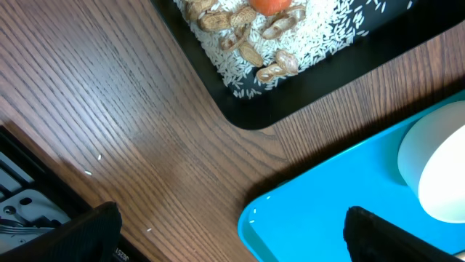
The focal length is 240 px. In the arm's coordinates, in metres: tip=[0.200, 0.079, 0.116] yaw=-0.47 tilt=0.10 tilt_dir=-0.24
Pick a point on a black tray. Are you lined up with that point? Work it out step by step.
Black tray: pixel (404, 28)
Where the gripper would land: (219, 111)
Gap right in the image ≈ 0.136 m
Gap up in the image ≈ 0.069 m
Image right, in the arm's axes = (cos(yaw), sin(yaw)) = (cos(-0.47), sin(-0.47)) = (0.892, -0.453)
Image up, in the arm's axes = (-sin(yaw), cos(yaw)) = (0.453, 0.892)
Move = gap right · image right + gap up · image up = 0.136 · (0.892, -0.453) + 0.069 · (0.453, 0.892) = (0.153, 0.000) m
Goal = tip + move = (0.200, 0.079) + (0.153, 0.000) = (0.353, 0.079) m
Distance to move = √(0.153² + 0.000²) = 0.153 m
Lined up (within 0.02 m)? 0.153 ≥ 0.02, so no
